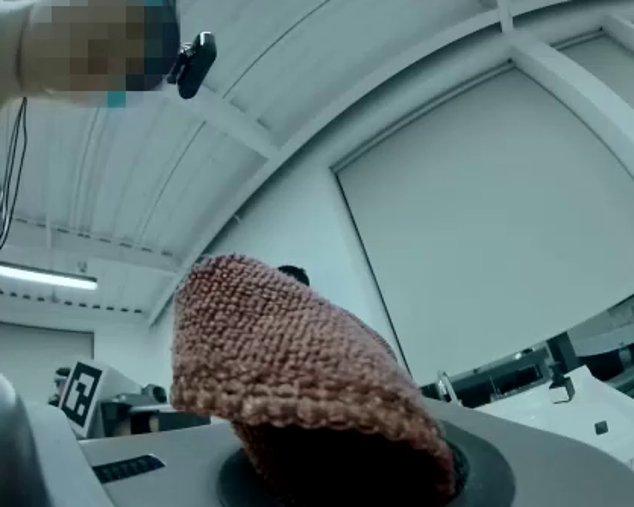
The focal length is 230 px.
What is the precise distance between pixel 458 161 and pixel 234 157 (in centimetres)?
164.2

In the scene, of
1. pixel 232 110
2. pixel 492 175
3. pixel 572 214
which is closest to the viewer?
pixel 572 214

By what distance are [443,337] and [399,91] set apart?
155.4 cm

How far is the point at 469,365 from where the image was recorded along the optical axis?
2.720 ft

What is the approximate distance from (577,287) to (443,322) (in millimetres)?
659

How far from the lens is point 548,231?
2.417 feet

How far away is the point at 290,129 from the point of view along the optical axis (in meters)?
1.710

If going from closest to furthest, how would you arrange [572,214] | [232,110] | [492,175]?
[572,214] < [492,175] < [232,110]

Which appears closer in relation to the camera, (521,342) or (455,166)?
(521,342)

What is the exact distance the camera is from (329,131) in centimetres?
166.2

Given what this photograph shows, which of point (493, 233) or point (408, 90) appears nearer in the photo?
point (493, 233)

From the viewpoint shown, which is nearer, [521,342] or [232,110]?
[521,342]

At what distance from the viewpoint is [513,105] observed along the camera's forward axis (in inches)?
38.34

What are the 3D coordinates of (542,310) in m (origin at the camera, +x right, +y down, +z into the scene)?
(0.966, 0.224, 0.678)

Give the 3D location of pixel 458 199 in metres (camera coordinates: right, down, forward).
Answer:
(0.744, -0.313, 1.080)

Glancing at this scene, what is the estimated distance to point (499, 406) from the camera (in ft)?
1.856

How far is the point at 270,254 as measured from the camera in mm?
1733

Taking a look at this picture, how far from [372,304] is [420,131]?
1.181 metres

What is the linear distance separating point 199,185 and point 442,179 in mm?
1921

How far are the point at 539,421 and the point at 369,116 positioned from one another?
183.5cm

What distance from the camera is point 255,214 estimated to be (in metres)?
2.023

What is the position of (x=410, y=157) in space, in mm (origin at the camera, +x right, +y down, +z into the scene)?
(572, -637, 1359)

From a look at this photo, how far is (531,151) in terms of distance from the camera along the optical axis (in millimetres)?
861
